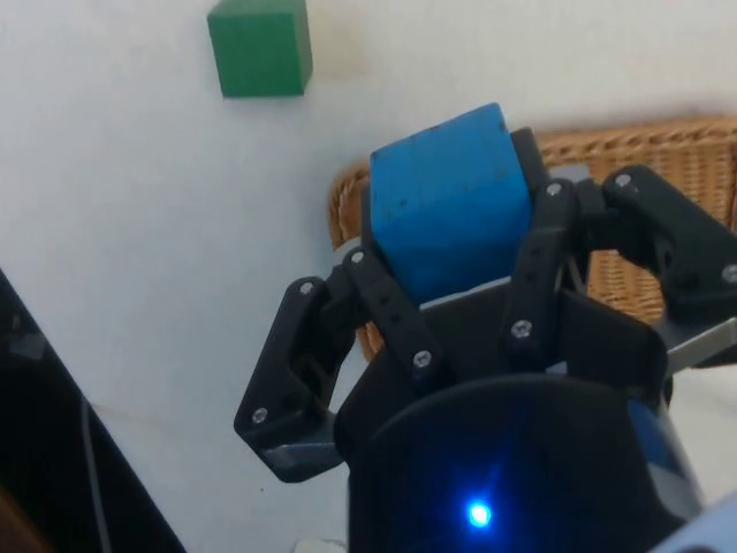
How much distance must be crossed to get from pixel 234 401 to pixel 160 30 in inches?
13.16

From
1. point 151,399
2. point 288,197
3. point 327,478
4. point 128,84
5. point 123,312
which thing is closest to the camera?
point 128,84

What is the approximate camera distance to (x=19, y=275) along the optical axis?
583 millimetres

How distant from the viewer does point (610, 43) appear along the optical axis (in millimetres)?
438

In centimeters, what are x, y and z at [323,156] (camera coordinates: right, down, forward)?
(-3.4, -9.4, 49.7)

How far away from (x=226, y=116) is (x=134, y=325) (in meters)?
0.22

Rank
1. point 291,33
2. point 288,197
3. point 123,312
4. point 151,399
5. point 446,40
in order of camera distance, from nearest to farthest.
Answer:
point 291,33
point 446,40
point 288,197
point 123,312
point 151,399

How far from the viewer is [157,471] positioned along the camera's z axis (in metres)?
0.72

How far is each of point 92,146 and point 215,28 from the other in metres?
0.16

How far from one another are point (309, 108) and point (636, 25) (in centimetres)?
21.2

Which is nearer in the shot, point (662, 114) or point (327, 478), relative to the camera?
point (662, 114)

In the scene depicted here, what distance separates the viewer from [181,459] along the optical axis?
704 millimetres

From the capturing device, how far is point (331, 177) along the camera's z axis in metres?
0.51

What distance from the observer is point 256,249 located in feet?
1.80

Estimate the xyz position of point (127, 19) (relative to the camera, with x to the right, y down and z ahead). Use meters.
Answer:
(-0.156, -0.172, 0.451)

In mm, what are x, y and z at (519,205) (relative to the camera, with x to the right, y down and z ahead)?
(38, -21, 177)

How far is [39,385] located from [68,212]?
0.26m

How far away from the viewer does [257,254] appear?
0.55 metres

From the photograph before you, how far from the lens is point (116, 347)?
2.036ft

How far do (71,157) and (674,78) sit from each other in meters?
0.42

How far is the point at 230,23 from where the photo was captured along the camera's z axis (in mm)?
398

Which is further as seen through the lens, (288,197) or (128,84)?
(288,197)

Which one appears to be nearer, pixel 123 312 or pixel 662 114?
pixel 662 114
